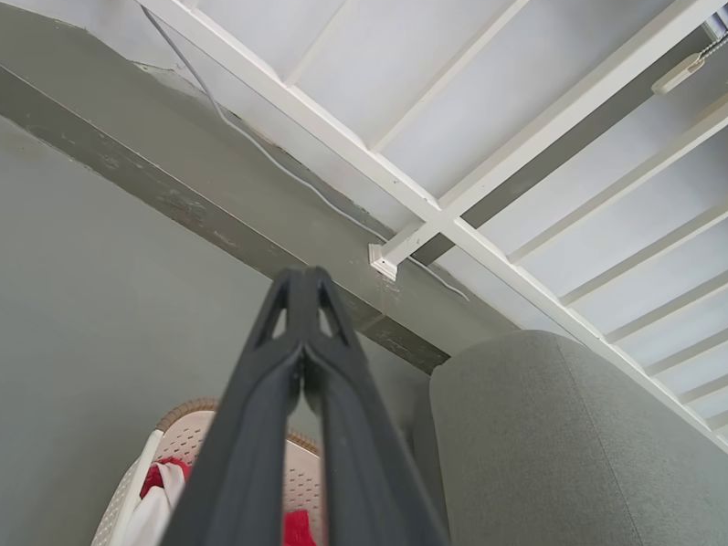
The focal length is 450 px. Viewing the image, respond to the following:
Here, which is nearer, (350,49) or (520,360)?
(520,360)

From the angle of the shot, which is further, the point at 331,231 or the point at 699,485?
the point at 331,231

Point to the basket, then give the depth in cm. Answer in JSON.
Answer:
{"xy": [184, 425], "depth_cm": 41.2}

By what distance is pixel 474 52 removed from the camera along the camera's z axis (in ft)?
2.330

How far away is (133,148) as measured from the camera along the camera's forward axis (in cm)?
64.2

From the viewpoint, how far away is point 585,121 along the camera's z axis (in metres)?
0.996

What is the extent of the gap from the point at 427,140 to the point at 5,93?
838mm

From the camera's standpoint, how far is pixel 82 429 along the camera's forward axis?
44.5cm

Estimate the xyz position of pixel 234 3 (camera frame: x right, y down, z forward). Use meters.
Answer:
(-0.256, -0.543, 0.842)

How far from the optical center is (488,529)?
0.582 meters

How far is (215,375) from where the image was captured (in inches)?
24.05

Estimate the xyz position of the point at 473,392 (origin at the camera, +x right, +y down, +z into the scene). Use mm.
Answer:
(159, 177, 710)

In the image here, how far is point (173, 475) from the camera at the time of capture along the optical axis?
0.438m

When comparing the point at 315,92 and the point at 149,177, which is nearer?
the point at 149,177

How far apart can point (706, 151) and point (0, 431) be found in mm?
1302

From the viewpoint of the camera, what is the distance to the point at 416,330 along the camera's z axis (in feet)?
3.073

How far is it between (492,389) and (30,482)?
1.931ft

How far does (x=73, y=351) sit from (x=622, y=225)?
3.849 feet
